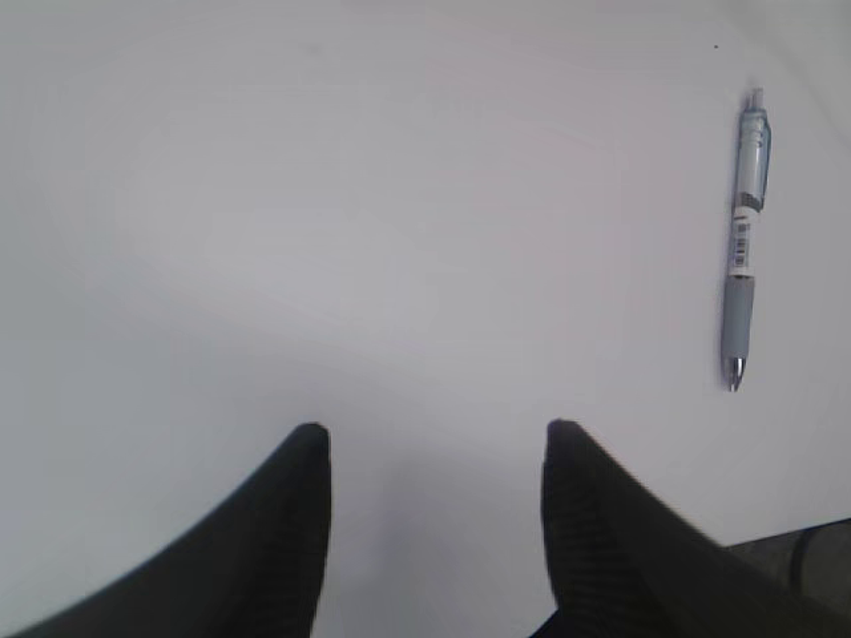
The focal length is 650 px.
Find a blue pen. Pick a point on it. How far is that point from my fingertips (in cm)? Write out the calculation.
Where the fingertips would meet: at (437, 469), depth ≈ 12.0 cm
Blue pen: at (743, 254), depth ≈ 31.3 cm
Ahead = object depth - fingertip depth = 31.3 - 12.0 = 19.3 cm
Right of the fingertips ≈ 14.9 cm
Down from the fingertips ≈ -5.2 cm
Straight-line distance = sqrt(ahead^2 + right^2 + down^2) = sqrt(19.3^2 + 14.9^2 + (-5.2)^2) = 24.9 cm
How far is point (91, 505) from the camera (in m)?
0.28
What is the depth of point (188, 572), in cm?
7.3
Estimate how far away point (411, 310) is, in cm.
29.8
